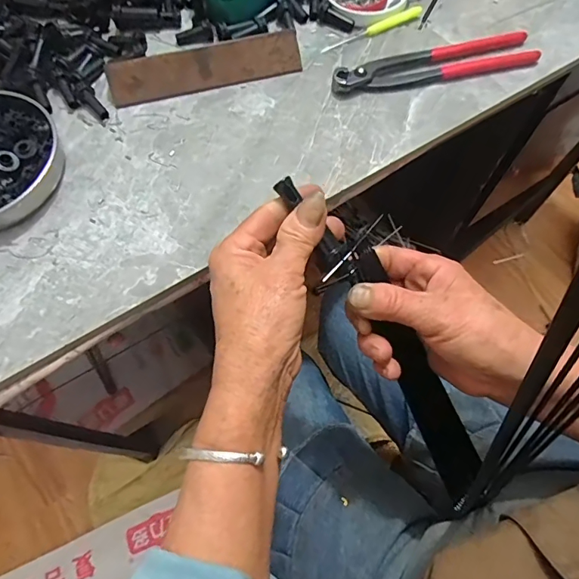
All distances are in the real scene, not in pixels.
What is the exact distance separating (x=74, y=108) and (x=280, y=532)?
0.46m

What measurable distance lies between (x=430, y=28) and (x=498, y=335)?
1.179 feet

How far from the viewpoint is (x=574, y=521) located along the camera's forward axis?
0.24 meters

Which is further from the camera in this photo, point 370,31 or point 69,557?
point 69,557

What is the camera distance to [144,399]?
113.1 centimetres

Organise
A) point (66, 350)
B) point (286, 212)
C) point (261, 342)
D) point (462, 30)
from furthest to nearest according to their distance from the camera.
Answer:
point (462, 30) > point (66, 350) > point (286, 212) > point (261, 342)

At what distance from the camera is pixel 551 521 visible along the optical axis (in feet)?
0.80

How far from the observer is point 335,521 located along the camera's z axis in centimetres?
41.4

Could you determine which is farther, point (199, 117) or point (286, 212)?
point (199, 117)

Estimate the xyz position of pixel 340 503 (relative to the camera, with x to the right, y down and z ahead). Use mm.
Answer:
(49, 207, 423)

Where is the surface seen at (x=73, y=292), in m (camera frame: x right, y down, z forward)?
(-0.168, 0.003, 0.340)

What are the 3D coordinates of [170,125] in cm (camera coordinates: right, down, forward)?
(-11.2, -15.4, 41.0)

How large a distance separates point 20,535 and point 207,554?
3.406ft

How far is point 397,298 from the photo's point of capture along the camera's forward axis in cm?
27.4

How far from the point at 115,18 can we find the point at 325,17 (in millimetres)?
219

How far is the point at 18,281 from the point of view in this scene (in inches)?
13.63

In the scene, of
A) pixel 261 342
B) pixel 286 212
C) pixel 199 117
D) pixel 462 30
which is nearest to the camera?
pixel 261 342

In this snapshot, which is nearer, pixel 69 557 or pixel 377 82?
pixel 377 82

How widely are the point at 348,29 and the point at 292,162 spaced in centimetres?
18.2

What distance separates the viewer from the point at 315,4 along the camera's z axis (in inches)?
18.21

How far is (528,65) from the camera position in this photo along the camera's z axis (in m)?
0.43

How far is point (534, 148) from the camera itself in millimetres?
1226

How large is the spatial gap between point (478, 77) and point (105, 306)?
0.40 m
